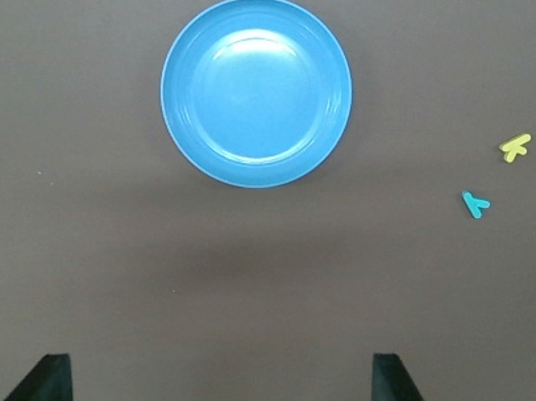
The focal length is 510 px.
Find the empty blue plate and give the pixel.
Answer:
(254, 90)
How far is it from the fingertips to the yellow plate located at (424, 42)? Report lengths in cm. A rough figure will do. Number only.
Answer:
No yellow plate visible
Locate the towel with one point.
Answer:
No towel visible
